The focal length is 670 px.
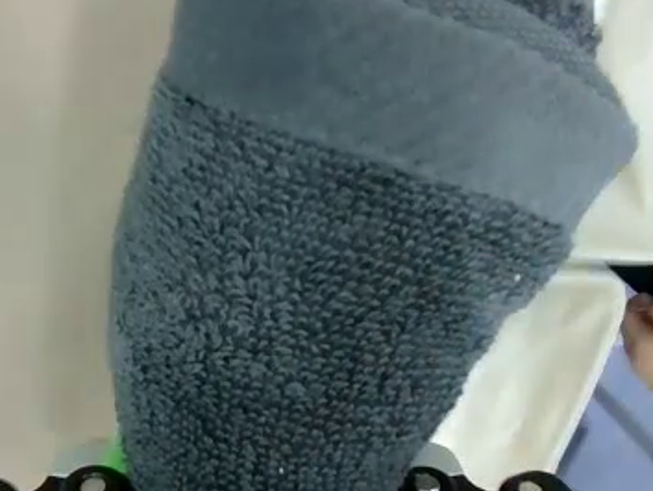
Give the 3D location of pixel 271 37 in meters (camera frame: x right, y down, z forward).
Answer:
(-0.006, -0.025, 0.077)

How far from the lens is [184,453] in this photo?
0.306 feet

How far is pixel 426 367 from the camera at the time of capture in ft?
0.292

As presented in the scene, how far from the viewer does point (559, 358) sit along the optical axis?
0.395 metres

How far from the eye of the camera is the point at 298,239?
0.081 meters

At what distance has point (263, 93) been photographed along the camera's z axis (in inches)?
3.10

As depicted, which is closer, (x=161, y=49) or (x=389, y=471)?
(x=389, y=471)

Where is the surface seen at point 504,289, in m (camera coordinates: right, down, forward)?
(0.024, 0.006, 0.090)

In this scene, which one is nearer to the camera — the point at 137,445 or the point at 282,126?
the point at 282,126

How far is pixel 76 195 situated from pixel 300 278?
293mm

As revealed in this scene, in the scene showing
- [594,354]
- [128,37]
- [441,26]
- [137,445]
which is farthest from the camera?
[594,354]

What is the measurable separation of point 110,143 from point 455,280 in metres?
0.288

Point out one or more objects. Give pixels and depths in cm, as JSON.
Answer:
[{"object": "grey towel", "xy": [357, 241], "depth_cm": 8.0}]

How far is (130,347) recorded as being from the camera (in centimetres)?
9.5

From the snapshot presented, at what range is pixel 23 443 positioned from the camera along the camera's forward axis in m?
0.398

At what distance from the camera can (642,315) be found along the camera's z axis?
72.2 centimetres

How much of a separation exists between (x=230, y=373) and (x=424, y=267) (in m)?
0.029
